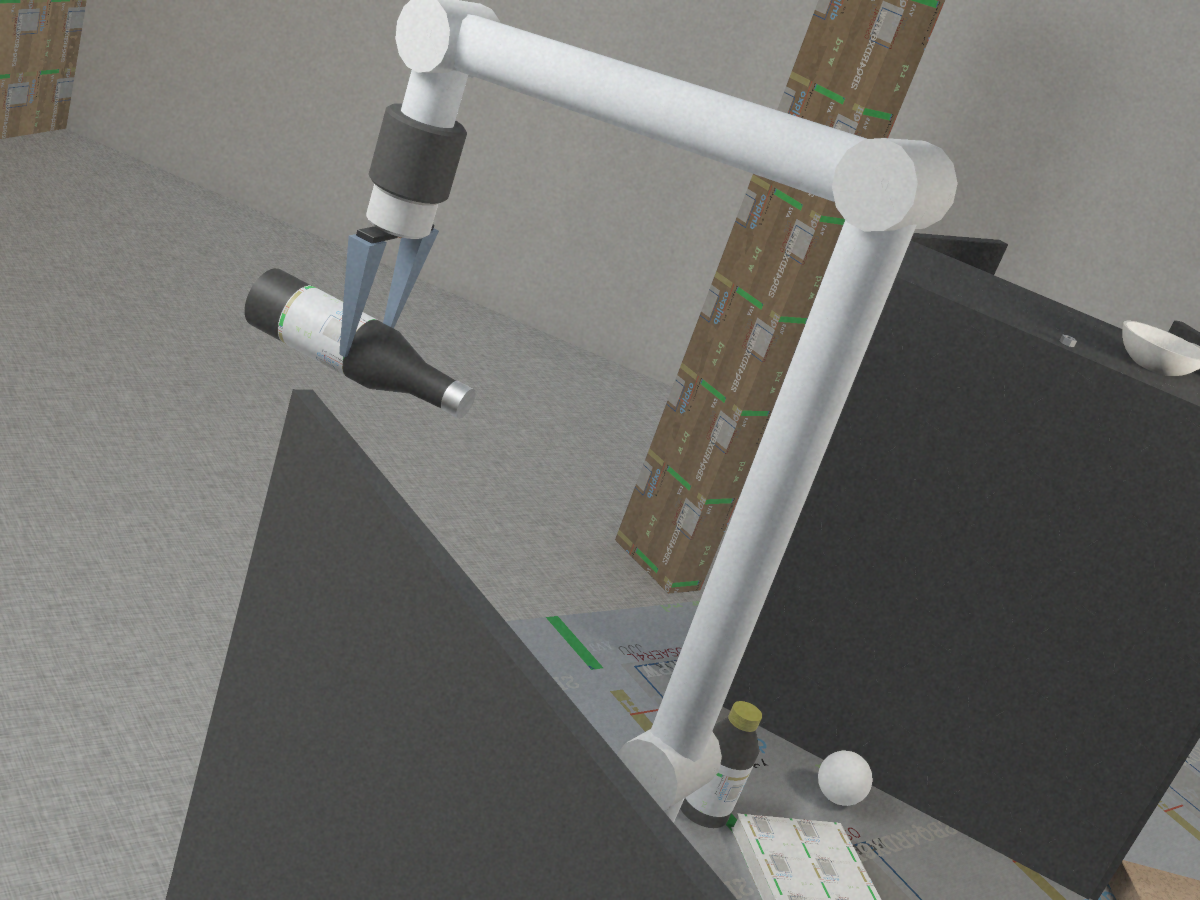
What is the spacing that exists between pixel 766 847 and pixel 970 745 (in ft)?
0.899

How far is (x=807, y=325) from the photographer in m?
0.956

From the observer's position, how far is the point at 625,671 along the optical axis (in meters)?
1.537

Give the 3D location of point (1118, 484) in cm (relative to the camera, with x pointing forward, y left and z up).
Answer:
(130.3, -49.9, -3.3)

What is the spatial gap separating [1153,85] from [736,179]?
4.011 ft

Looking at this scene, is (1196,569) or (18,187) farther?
(18,187)

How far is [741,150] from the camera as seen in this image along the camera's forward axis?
3.149ft

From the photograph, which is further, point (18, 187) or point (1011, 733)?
point (18, 187)

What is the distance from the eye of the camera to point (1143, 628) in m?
1.332

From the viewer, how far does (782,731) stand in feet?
4.975

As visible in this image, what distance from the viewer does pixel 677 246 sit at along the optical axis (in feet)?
14.315

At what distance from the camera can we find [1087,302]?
159.60 inches

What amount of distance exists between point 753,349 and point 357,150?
209.4cm

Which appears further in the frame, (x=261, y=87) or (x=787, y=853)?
(x=261, y=87)

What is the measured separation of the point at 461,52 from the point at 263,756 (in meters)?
0.679

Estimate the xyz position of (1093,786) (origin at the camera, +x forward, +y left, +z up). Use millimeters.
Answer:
(1396, -509, -347)

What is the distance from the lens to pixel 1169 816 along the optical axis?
1.636m
